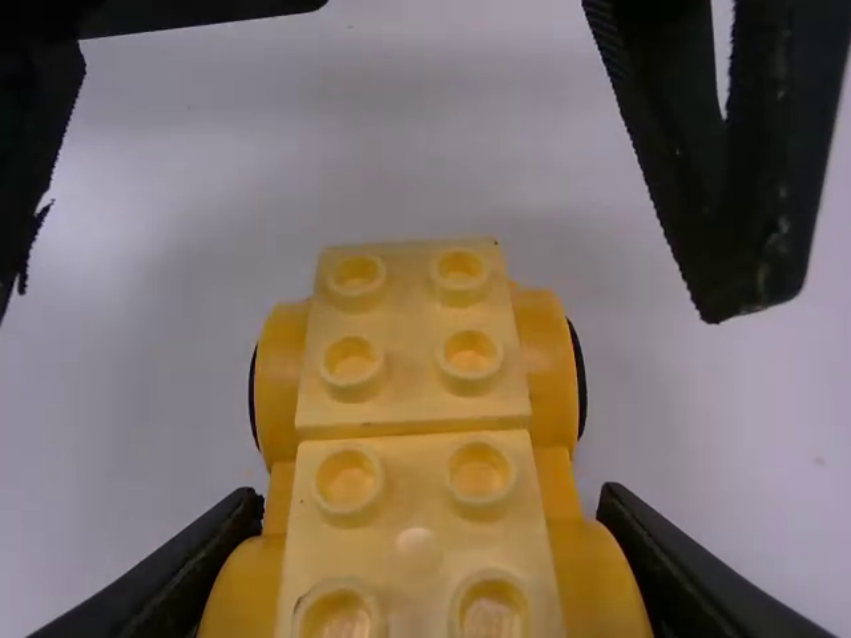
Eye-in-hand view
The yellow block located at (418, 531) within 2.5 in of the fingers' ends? yep
